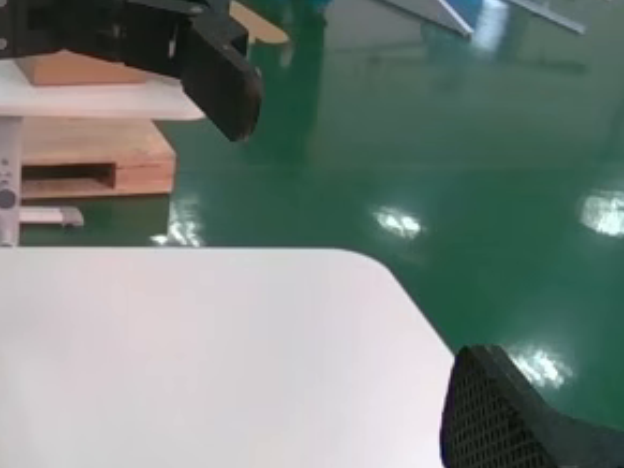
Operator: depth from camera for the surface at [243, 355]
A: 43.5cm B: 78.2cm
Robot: B
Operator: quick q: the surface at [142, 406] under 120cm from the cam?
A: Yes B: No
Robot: A
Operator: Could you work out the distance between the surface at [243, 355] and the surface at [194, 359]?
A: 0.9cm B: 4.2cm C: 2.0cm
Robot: B
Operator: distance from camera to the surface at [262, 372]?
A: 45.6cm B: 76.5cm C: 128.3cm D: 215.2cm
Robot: B
